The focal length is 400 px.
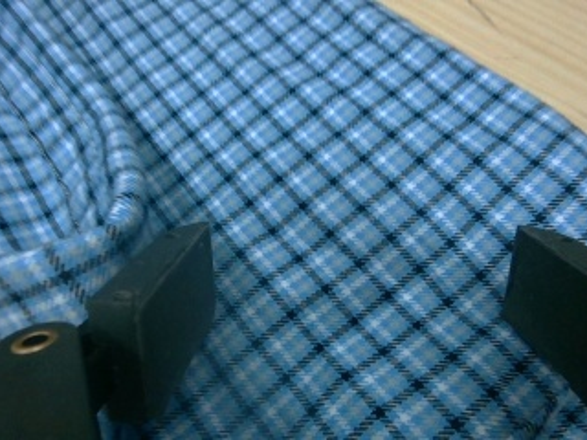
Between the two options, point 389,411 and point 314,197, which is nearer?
point 389,411

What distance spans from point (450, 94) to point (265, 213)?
69 millimetres

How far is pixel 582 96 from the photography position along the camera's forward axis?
0.466 ft

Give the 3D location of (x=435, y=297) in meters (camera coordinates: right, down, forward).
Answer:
(0.037, 0.020, 0.100)

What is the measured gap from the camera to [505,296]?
3.53 inches

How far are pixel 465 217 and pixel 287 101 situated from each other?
66 millimetres

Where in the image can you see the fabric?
[331,173]

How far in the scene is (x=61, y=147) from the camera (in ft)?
0.399

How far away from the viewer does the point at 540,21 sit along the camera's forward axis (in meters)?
0.163

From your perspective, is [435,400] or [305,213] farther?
[305,213]

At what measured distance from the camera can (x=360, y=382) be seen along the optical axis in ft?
0.306

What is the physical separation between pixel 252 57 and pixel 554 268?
113 mm

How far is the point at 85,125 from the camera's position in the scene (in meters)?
0.122

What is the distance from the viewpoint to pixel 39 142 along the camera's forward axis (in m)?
0.125

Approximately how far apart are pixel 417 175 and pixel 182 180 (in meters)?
0.070

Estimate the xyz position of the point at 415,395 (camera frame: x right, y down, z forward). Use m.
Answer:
(0.028, 0.041, 0.090)

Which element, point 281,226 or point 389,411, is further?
point 281,226

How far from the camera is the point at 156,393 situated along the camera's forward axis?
0.217 feet
